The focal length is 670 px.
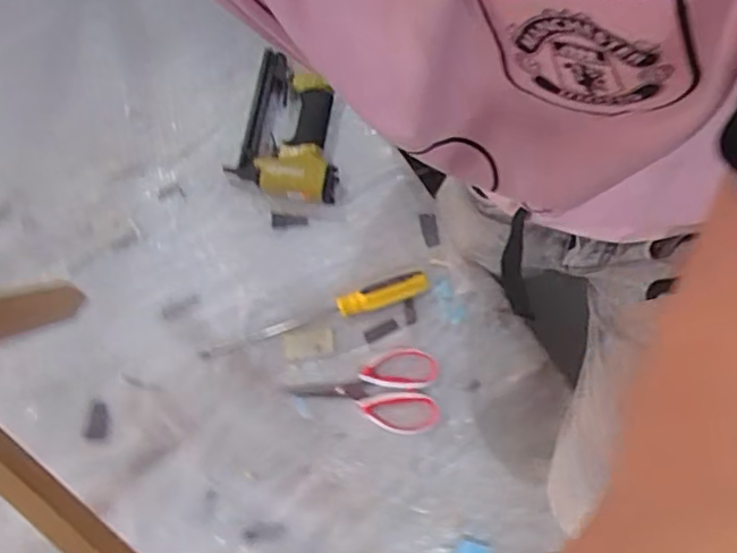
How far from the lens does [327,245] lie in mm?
847

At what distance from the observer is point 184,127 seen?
87.7cm

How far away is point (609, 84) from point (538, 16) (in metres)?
0.04

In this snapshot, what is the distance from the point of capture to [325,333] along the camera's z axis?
2.678 ft

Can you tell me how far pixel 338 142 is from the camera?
0.88m

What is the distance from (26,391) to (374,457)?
418 millimetres

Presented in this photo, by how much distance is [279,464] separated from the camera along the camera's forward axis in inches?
31.01

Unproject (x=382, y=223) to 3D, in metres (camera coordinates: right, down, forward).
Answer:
(0.018, -0.068, 0.864)

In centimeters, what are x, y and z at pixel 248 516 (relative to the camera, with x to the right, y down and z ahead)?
(-13.7, 27.5, 76.8)

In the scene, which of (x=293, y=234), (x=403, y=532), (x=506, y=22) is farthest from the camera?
(x=293, y=234)

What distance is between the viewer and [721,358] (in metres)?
0.20

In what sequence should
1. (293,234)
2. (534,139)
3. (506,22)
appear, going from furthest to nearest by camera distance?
(293,234)
(534,139)
(506,22)

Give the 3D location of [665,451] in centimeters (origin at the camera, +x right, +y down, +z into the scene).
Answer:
(9.6, 5.7, 21.6)

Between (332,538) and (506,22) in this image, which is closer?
(506,22)

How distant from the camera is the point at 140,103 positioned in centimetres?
88.2

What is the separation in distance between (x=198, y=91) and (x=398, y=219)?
312 millimetres

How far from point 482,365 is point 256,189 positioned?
35.9 cm

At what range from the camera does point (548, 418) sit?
0.80 m

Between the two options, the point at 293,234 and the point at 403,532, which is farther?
the point at 293,234

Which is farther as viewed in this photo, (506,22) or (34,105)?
(34,105)

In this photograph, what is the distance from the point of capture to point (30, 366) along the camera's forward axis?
80.0cm

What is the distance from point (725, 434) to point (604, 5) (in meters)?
0.13

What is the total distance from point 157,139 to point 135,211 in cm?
10.0
